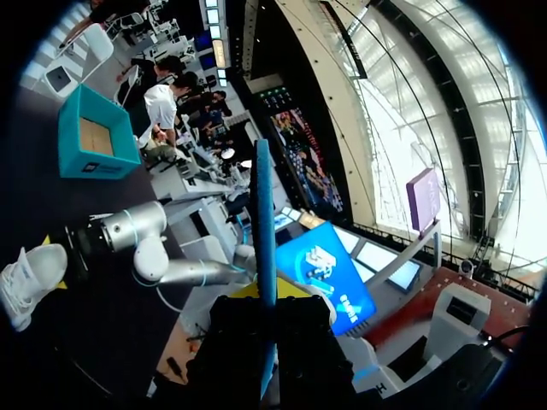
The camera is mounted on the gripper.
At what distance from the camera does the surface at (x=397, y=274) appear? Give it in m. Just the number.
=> 2.25
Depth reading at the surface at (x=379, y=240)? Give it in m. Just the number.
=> 4.50
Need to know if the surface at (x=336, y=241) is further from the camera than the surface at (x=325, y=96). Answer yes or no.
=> no
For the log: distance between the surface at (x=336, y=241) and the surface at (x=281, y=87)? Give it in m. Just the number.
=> 6.97
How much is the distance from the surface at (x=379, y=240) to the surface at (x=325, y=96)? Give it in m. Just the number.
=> 4.86
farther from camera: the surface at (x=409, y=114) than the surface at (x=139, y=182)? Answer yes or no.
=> yes
